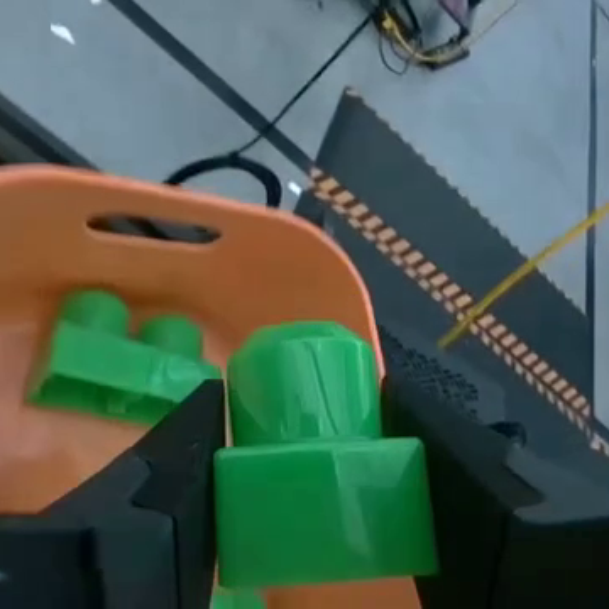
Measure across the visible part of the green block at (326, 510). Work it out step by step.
True size ≈ 3.0 cm
Endpoints: (217, 519), (428, 503)
Size in the image = √((428 − 217)² + (519 − 503)²) = 212 px
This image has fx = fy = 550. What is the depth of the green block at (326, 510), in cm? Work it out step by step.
Distance = focal length × true size / size in the image = 550 × 3.0 / 212 = 7.8 cm
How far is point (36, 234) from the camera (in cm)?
16.3
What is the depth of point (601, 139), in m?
3.317
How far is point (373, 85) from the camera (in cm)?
204.6
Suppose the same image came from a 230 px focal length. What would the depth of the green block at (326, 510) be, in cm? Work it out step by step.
Distance = focal length × true size / size in the image = 230 × 3.0 / 212 = 3.3 cm
